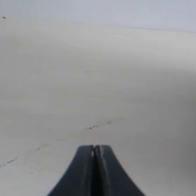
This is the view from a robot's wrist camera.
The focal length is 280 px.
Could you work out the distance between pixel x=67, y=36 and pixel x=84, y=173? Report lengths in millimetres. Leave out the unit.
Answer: 498
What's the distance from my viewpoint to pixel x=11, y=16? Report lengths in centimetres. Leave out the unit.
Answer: 62.9
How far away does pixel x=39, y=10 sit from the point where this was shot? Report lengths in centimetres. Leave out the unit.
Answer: 62.7
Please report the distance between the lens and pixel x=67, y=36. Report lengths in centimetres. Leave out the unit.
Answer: 56.4
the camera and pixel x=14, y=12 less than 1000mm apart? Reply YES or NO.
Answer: YES
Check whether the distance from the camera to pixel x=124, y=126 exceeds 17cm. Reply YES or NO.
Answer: YES
